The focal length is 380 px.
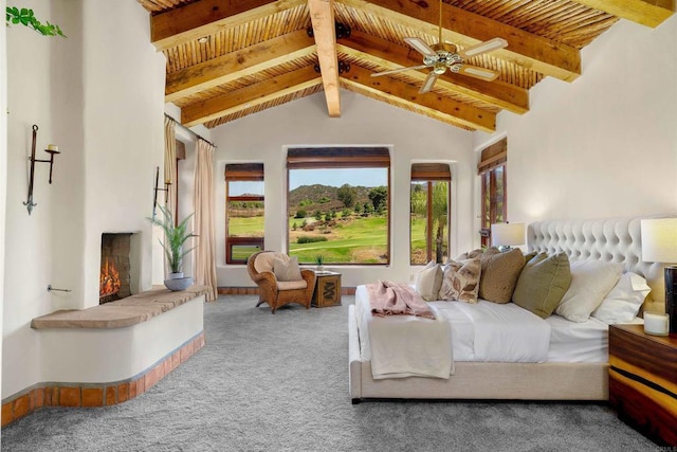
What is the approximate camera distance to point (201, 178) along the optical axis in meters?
6.11

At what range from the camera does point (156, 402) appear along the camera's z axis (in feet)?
8.38

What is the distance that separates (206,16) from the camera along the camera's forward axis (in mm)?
3607

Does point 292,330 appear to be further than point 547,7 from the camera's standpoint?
Yes

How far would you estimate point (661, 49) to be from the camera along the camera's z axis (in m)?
2.65

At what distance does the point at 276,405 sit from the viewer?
2510 millimetres

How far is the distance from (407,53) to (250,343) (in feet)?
12.4

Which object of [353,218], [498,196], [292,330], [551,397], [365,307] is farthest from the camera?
[353,218]

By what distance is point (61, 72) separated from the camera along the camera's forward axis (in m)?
2.65

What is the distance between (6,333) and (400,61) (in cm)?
445

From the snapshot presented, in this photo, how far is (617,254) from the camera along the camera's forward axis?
116 inches

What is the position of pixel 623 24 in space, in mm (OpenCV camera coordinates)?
(2252, -1588, 3027)

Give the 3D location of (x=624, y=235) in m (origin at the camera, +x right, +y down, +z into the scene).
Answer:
(2.15, 0.07, 2.88)

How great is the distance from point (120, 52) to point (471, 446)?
148 inches

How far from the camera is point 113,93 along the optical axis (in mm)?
3064

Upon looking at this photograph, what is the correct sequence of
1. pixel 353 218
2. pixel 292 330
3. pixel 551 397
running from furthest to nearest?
1. pixel 353 218
2. pixel 292 330
3. pixel 551 397

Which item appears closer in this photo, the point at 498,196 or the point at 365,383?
the point at 365,383

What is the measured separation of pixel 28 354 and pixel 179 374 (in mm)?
1005

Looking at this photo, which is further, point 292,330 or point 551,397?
point 292,330

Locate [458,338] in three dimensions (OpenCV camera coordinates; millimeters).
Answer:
(805, 752, 2568)

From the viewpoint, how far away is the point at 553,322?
2650 mm

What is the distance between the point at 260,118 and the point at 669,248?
604 centimetres

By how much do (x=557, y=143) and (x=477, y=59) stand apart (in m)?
1.32
